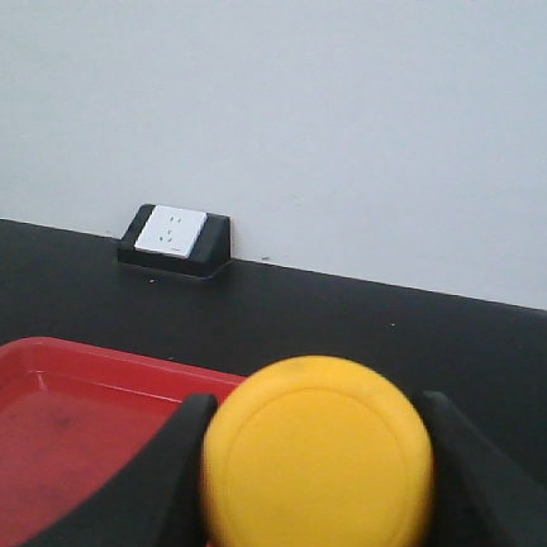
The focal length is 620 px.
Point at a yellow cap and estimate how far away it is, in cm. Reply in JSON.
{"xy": [318, 456], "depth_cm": 9.3}
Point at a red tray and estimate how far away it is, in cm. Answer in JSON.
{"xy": [19, 437], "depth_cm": 55.9}
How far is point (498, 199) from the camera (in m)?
0.839
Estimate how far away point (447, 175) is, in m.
0.845
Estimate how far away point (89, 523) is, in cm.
7.8
